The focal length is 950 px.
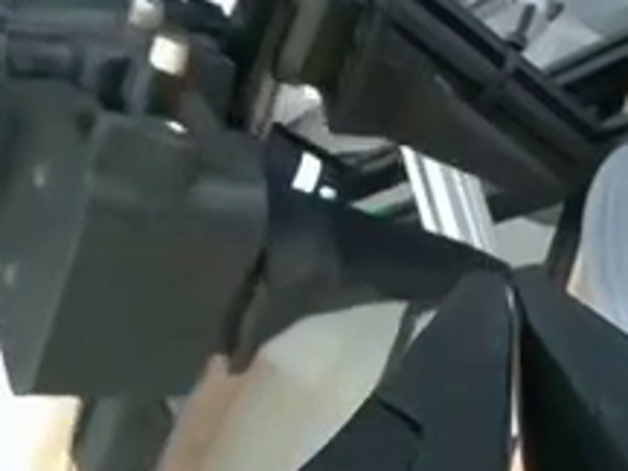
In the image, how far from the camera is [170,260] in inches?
6.72

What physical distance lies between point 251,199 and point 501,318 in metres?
0.09

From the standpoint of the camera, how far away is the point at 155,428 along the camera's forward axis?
234mm

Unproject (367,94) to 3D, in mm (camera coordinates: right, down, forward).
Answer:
(13, -32, 213)

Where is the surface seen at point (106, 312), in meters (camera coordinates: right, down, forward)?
(-0.035, 0.013, 0.172)

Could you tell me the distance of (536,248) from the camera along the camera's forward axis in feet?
1.31

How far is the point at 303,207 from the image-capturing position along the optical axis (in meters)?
0.25

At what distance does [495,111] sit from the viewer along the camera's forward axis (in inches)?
14.39

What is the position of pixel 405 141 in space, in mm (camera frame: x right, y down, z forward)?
(22, -23, 223)

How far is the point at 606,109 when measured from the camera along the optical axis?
0.40 meters

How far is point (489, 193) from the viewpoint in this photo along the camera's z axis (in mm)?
411

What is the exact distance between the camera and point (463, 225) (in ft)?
1.18

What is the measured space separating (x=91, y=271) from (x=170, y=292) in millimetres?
15

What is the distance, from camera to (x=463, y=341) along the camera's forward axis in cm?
8.5

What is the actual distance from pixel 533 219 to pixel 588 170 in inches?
1.64
